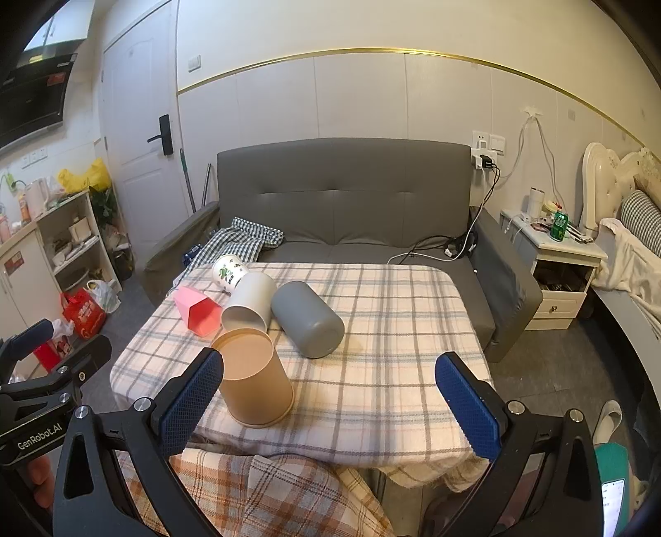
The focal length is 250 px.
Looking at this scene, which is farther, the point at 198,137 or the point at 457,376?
the point at 198,137

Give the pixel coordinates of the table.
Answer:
[397,371]

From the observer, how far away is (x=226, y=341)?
0.839 feet

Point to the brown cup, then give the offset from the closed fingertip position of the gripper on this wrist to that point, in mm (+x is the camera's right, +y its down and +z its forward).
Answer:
[253,381], offset (-72, 60, 86)

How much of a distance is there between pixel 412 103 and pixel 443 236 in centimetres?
59.4

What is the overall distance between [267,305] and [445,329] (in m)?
0.276

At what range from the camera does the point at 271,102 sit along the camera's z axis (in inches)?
37.70

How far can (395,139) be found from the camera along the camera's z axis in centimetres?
90.5

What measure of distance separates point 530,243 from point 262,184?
3.852ft

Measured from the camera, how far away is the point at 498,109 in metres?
0.757

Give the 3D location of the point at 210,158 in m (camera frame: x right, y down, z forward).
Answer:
(-0.650, -0.647, 1.157)

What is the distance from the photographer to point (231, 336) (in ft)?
0.856

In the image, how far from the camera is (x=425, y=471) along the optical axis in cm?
21.0

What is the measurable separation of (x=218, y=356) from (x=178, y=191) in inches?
62.91

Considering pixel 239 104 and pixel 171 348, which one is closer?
pixel 171 348

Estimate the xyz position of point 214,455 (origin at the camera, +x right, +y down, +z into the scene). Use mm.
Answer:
(-110, 170, 180)

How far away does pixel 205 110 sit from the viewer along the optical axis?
1009 millimetres

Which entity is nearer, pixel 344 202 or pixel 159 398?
pixel 159 398

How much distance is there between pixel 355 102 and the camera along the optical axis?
905 millimetres
